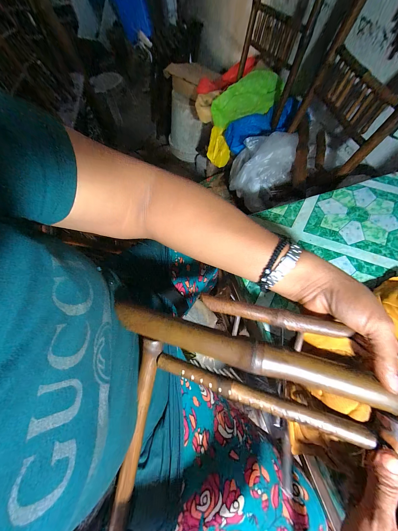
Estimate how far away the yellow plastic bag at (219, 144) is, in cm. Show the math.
Edges: (222, 129), (215, 166)
Actual size: about 14.4 cm
Size in pixels = sqrt((222 - 215)^2 + (166 - 129)^2) = 38 px
Focal length: about 200 px
Distance from the camera = focal length * actual size / size in pixels = 200 * 14.4 / 38 = 75.8 cm
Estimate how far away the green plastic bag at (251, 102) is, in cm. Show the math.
Edges: (213, 124), (280, 78)
Actual size: about 28.8 cm
Size in pixels = sqrt((280 - 213)^2 + (124 - 78)^2) = 81 px
Distance from the camera = focal length * actual size / size in pixels = 200 * 28.8 / 81 = 71.1 cm
